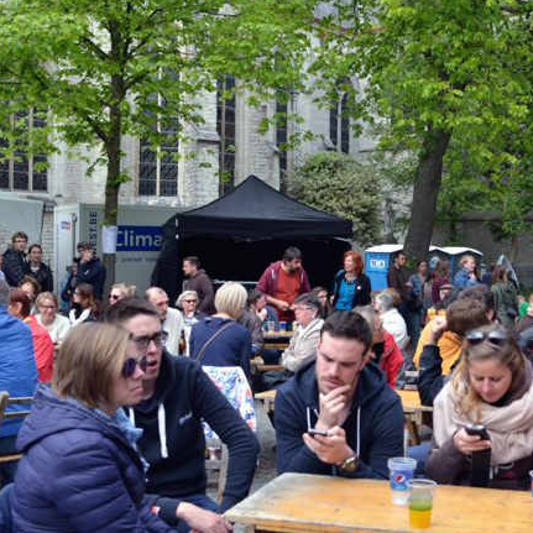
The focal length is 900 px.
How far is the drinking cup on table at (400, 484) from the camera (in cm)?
329.9
